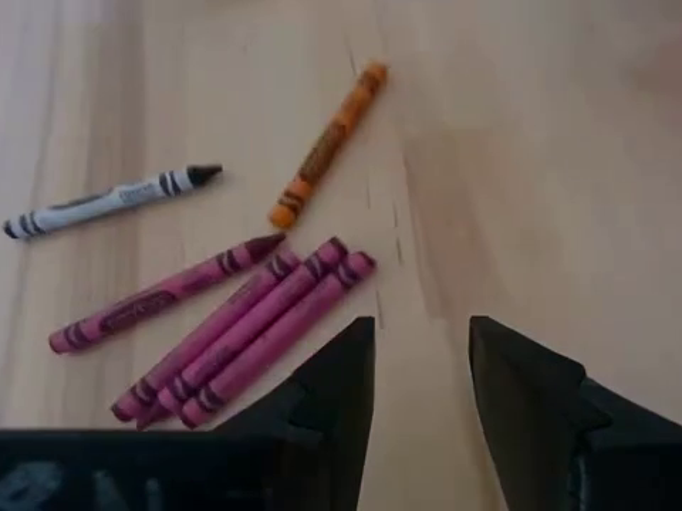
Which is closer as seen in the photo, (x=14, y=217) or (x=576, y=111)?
(x=576, y=111)

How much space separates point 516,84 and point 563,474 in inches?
6.38

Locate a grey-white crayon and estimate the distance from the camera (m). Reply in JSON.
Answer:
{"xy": [111, 203], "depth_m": 0.199}

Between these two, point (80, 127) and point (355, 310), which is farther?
point (80, 127)

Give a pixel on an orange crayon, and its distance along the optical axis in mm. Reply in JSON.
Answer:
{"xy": [327, 142], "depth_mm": 186}

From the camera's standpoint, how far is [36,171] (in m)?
0.223

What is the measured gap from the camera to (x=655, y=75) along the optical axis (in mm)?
169

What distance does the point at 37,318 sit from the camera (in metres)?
0.192

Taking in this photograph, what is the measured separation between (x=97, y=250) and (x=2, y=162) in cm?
7.8

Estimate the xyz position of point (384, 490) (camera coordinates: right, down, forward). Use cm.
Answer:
(1.3, 7.1, 13.8)

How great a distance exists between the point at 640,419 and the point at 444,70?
17.0 centimetres

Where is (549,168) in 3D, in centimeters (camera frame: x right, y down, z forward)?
(7.8, -3.3, 16.5)

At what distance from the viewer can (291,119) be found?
20.1 centimetres

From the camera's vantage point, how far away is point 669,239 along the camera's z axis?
0.145m

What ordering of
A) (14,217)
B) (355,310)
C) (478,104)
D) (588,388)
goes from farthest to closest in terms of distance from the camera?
(14,217) > (478,104) > (355,310) > (588,388)

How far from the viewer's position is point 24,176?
0.734ft

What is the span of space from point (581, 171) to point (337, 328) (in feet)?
0.349

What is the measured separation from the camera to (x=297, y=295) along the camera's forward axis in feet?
0.538

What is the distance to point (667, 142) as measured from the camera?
0.158m
